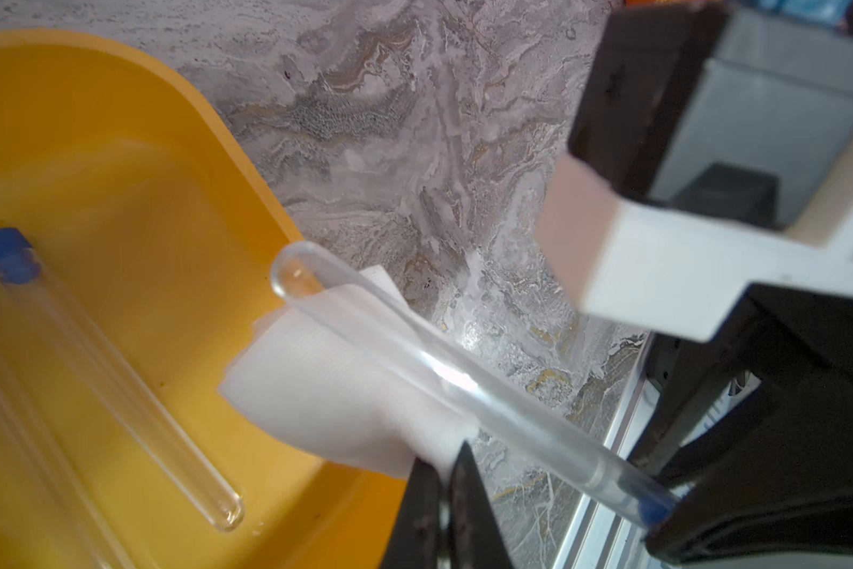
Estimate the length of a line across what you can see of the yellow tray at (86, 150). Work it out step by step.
True size ≈ 13.4 cm
Edge pixels: (31, 395), (289, 218)
Apparent size = sqrt((289 - 31)^2 + (395 - 218)^2) = 313 px
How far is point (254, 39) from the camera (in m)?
0.22
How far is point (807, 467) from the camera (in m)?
0.08
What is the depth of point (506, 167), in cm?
28.8
